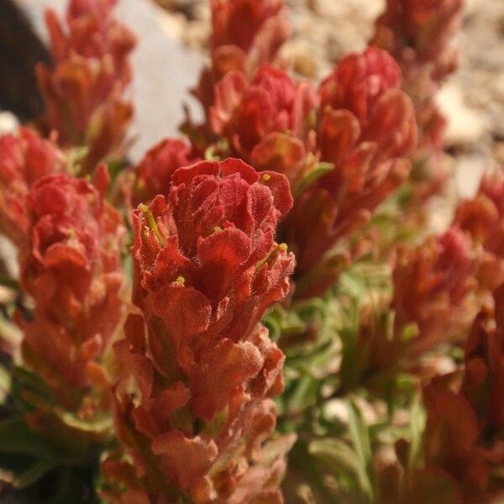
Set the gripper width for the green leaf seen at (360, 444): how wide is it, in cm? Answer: 0.3 cm
